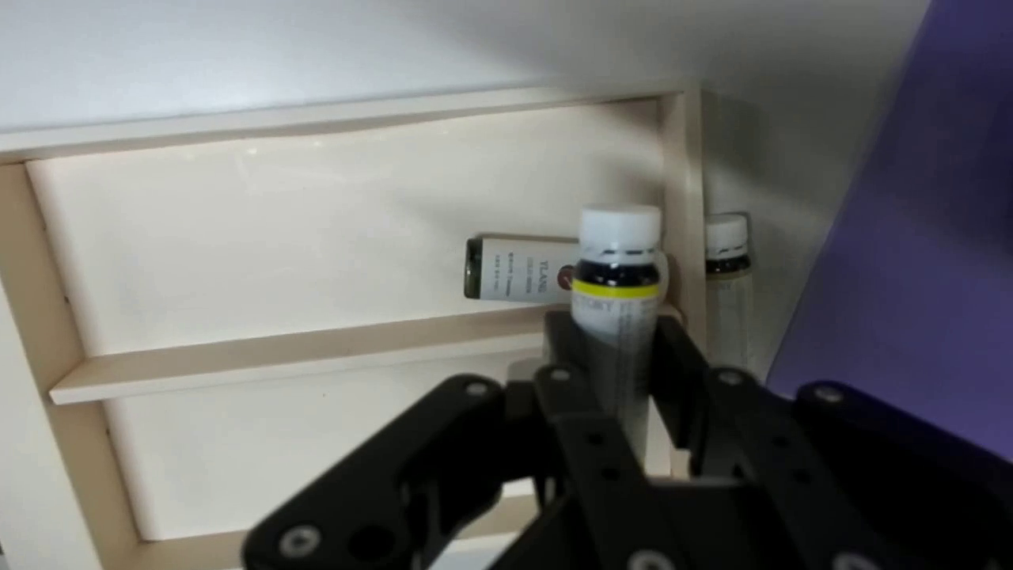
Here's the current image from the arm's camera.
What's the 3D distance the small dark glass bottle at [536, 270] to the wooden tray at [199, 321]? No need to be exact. around 14 cm
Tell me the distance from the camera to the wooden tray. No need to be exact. around 24 cm
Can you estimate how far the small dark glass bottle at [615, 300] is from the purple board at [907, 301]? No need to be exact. around 17 cm
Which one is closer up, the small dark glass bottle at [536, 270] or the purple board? the small dark glass bottle
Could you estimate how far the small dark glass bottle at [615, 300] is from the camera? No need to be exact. around 16 cm
